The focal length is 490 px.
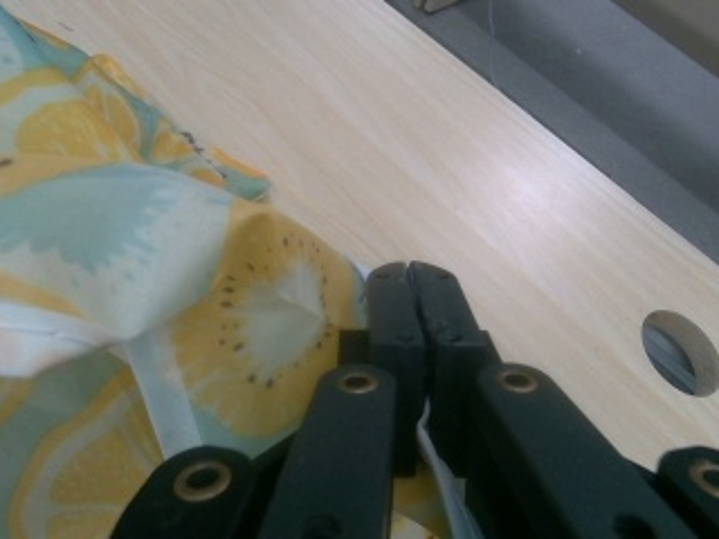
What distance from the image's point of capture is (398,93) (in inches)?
12.38

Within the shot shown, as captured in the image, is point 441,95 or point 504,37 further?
point 504,37

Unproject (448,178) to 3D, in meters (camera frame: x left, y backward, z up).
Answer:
(-0.052, -0.287, 0.053)

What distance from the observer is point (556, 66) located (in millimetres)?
1649

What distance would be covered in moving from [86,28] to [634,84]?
75.40 inches

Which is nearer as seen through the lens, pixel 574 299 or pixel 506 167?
pixel 574 299

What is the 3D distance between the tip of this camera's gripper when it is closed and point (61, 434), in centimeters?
11.5

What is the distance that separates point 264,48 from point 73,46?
0.345ft

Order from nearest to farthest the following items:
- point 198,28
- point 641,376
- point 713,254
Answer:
1. point 641,376
2. point 198,28
3. point 713,254

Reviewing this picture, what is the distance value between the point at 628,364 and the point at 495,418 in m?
0.225

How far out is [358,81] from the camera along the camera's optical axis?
0.310 meters

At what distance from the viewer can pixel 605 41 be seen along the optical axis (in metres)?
1.819

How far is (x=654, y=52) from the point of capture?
1.882m

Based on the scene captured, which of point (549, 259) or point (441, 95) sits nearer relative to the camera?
point (549, 259)

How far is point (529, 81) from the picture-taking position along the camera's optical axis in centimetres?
155.7

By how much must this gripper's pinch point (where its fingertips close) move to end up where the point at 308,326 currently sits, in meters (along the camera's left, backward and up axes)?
(0.022, -0.009, -0.006)

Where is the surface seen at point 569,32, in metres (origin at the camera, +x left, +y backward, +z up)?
(-0.773, -1.785, 0.873)

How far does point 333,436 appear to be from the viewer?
0.197 ft

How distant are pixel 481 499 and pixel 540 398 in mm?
18

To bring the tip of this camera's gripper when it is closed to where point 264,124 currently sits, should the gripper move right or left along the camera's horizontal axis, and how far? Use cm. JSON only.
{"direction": "left", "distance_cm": 6.2}

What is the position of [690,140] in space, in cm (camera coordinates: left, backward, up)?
(-112.5, -164.3, 43.8)

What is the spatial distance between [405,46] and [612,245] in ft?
0.634

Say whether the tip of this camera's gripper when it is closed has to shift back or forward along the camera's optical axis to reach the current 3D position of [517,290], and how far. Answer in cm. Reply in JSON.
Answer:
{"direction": "forward", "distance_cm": 14.6}

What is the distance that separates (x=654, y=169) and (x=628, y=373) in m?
1.528

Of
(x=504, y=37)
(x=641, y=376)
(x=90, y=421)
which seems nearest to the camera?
(x=90, y=421)

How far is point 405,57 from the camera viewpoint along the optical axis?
0.337 m

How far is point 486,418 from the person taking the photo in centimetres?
6.7
